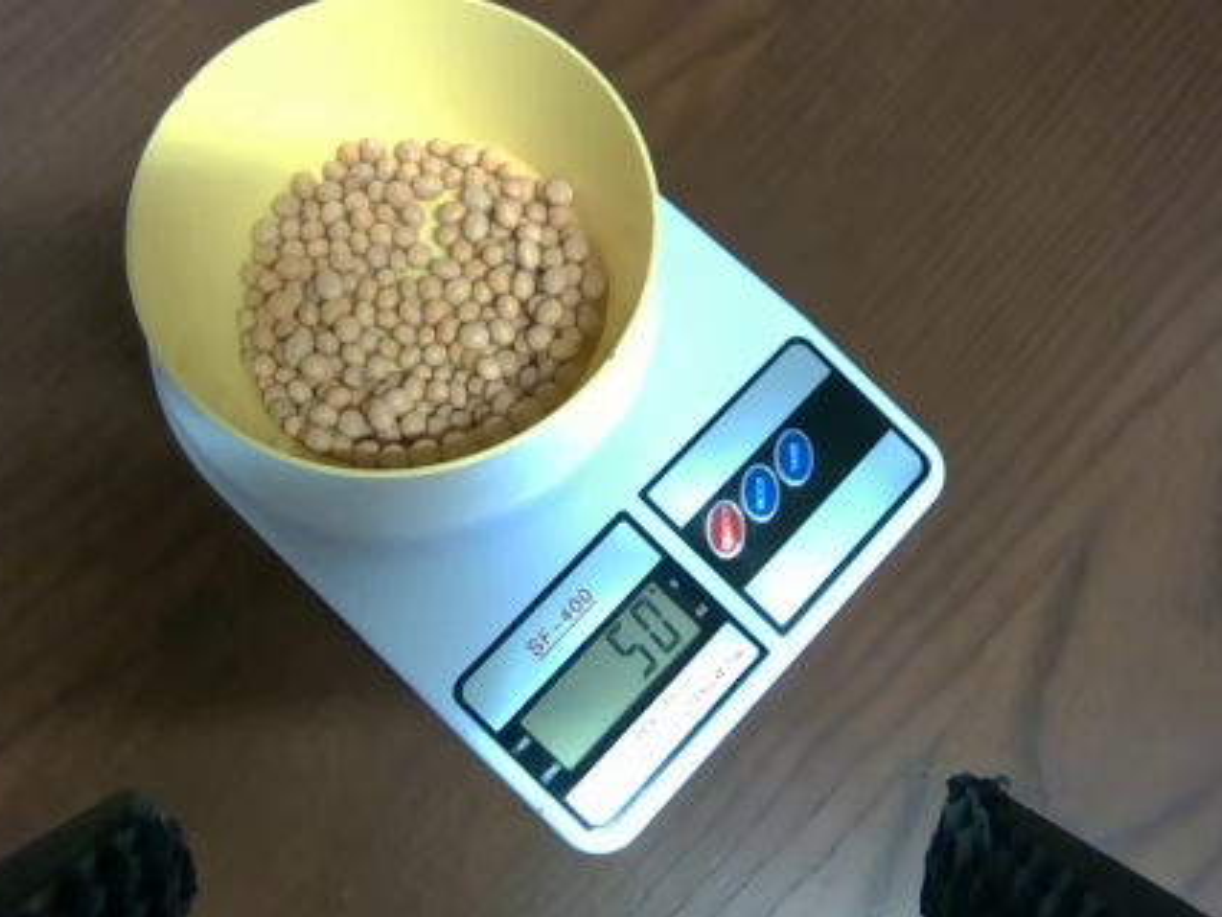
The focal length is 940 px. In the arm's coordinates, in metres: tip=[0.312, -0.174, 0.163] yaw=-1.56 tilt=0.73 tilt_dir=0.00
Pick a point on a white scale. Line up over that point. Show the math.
White scale: at (634, 602)
Going straight down, the gripper lands at: (555, 807)
Error right in the picture ≈ 0.021 m
Error up in the picture ≈ 0.053 m
Picture right, in the arm's axes = (cos(yaw), sin(yaw)) = (cos(-1.56), sin(-1.56)) = (0.011, -1.000)
Picture up, in the arm's axes = (-sin(yaw), cos(yaw)) = (1.000, 0.011)
Move = error right * picture right + error up * picture up = 0.021 * (0.011, -1.000) + 0.053 * (1.000, 0.011) = (0.053, -0.020) m
Target = tip + move = (0.312, -0.174) + (0.053, -0.020) = (0.365, -0.194) m
Length of the move = sqrt(0.053^2 + (-0.020)^2) = 0.057 m
Lined up already (within 0.02 m)? 0.057 >= 0.02, so no
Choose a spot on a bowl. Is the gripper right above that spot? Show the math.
Bowl: at (386, 70)
Going straight down, the gripper lands at: (555, 807)
Error right in the picture ≈ -0.045 m
Error up in the picture ≈ 0.182 m
Picture right, in the arm's axes = (cos(yaw), sin(yaw)) = (cos(-1.56), sin(-1.56)) = (0.011, -1.000)
Picture up, in the arm's axes = (-sin(yaw), cos(yaw)) = (1.000, 0.011)
Move = error right * picture right + error up * picture up = -0.045 * (0.011, -1.000) + 0.182 * (1.000, 0.011) = (0.182, 0.047) m
Target = tip + move = (0.312, -0.174) + (0.182, 0.047) = (0.494, -0.127) m
Length of the move = sqrt(0.182^2 + 0.047^2) = 0.188 m
Lined up (within 0.02 m)? 0.188 >= 0.02, so no
